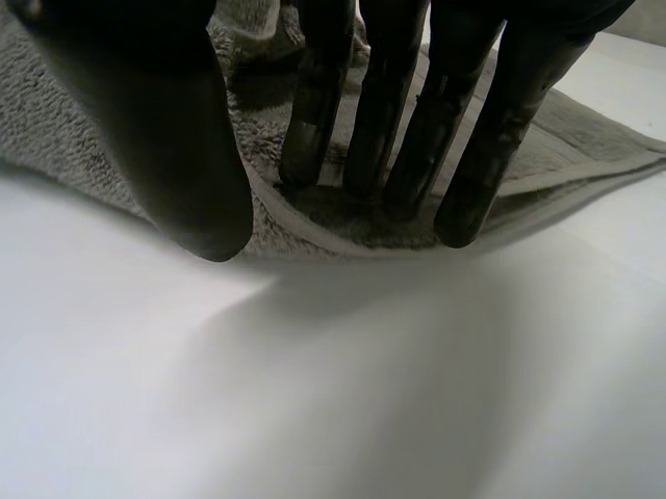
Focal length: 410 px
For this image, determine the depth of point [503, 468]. Roughly 12.0 centimetres
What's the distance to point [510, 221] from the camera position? Roughly 18.6 centimetres
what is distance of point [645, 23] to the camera Roughly 55.3 centimetres
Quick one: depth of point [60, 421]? Roughly 12.3 centimetres
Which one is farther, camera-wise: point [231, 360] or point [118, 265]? Point [118, 265]
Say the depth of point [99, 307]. Roughly 14.8 centimetres
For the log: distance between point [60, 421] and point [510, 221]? Roughly 18.7 centimetres
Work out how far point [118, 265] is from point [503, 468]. Roughly 15.1 centimetres
